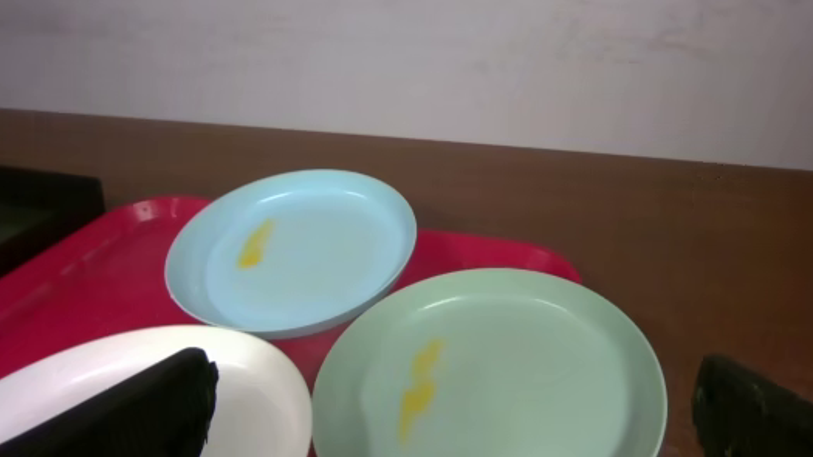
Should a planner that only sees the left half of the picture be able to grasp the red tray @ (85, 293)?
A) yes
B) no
A)

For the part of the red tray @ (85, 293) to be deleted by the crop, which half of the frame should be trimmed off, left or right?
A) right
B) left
B)

